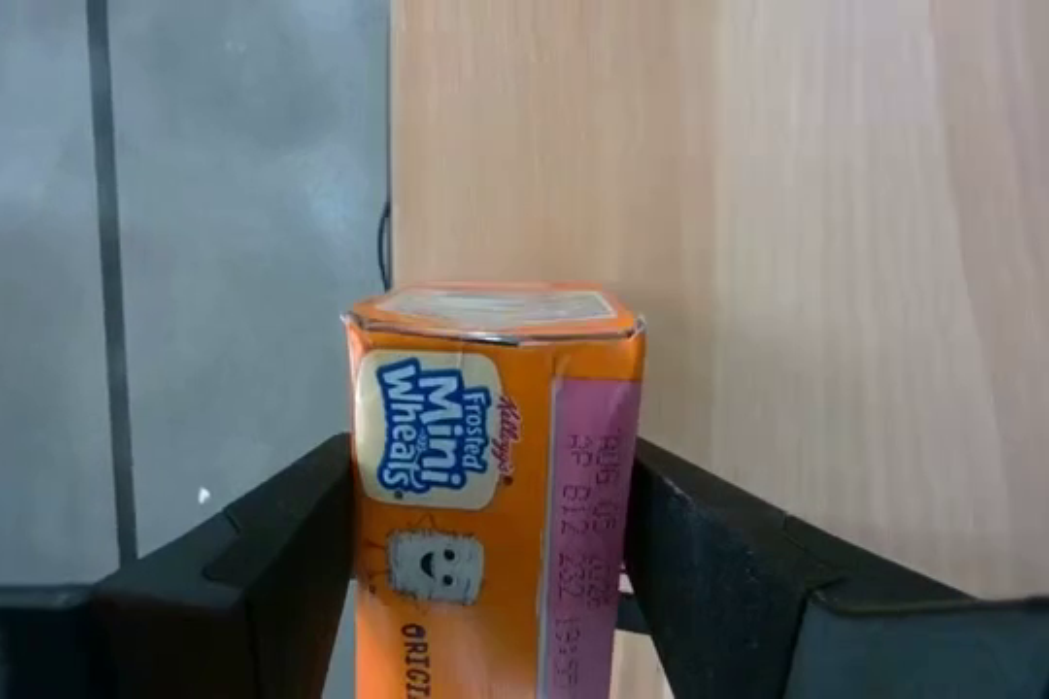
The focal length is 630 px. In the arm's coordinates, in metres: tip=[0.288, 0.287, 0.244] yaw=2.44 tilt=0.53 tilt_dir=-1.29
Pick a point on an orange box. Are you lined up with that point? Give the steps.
Orange box: at (498, 366)
Spot straight below the gripper: (493, 464)
Error right in the image ~ 0.009 m
Error up in the image ~ 0.019 m
Image right, in the arm's axes = (cos(yaw), sin(yaw)) = (cos(2.44), sin(2.44)) = (-0.764, 0.645)
Image up, in the arm's axes = (-sin(yaw), cos(yaw)) = (-0.645, -0.764)
Move = error right * image right + error up * image up = 0.009 * (-0.764, 0.645) + 0.019 * (-0.645, -0.764) = (-0.019, -0.009) m
New position = tip + move = (0.288, 0.287) + (-0.019, -0.009) = (0.269, 0.278) m
Length of the move = sqrt((-0.019)**2 + (-0.009)**2) = 0.021 m
Lined up (within 0.02 m)? 0.021 >= 0.02, so no
